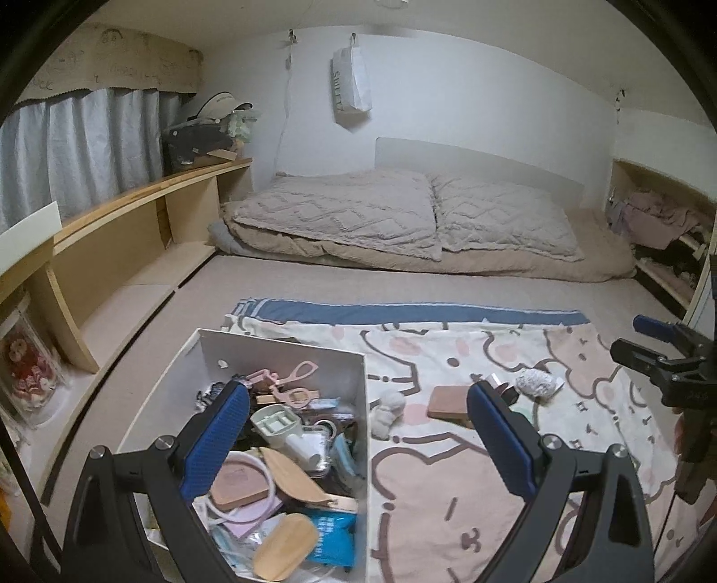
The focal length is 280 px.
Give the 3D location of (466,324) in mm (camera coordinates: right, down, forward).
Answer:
(245, 38, 574)

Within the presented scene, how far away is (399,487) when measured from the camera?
304 millimetres

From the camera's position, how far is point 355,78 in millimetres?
787

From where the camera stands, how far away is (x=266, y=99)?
35.63 inches

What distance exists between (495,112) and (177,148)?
1.379 m

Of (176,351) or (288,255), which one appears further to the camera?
(288,255)

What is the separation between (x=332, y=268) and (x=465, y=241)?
1.498ft

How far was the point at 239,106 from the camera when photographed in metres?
0.773

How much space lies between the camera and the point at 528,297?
2.447 ft

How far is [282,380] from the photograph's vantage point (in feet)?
1.246

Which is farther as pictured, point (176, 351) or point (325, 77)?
point (325, 77)

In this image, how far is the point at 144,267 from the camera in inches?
29.25

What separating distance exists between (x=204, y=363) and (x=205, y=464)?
1.243 ft

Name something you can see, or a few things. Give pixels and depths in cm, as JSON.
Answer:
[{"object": "pillows", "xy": [403, 215], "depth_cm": 87.1}, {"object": "shelf", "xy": [135, 215], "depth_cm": 67.1}]

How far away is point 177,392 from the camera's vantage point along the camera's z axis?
0.307 m

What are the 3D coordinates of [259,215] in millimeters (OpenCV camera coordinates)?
(-317, -302, 828)

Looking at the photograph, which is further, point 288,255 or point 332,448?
point 288,255

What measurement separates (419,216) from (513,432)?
89.3cm
